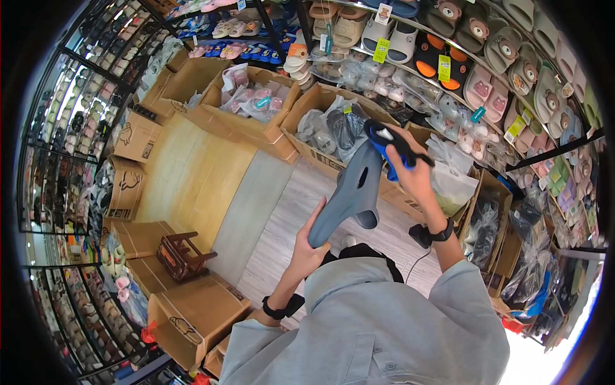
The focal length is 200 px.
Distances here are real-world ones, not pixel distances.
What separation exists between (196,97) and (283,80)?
1009mm

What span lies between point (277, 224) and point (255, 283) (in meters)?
0.579

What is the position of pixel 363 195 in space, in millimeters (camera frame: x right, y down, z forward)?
(97, -3, 362)

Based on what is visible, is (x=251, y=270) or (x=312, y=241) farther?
(x=251, y=270)

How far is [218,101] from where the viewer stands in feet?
3.967

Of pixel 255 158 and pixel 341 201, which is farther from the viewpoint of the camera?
pixel 255 158

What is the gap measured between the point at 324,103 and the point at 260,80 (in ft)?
1.584

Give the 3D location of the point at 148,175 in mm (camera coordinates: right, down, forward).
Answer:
(-2253, -310, 2010)

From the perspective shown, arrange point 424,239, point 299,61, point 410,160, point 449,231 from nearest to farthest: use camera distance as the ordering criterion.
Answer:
point 410,160, point 449,231, point 424,239, point 299,61

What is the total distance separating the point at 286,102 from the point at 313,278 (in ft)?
2.941

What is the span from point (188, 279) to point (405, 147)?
1758 mm

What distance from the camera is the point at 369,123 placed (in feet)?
1.041

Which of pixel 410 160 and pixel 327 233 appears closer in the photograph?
pixel 410 160

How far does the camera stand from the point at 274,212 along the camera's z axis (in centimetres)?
167.0

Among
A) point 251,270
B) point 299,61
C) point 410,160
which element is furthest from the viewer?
point 251,270

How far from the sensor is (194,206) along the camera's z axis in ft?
5.862

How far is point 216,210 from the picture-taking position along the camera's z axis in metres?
1.766

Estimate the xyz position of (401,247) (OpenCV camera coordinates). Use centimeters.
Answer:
(73.6, 40.7, 146.0)

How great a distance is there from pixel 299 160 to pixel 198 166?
1.109m

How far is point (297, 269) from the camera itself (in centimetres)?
37.0

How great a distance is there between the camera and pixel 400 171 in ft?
1.053

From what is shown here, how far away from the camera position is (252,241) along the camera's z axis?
5.486 ft

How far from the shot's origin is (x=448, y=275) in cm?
34.3
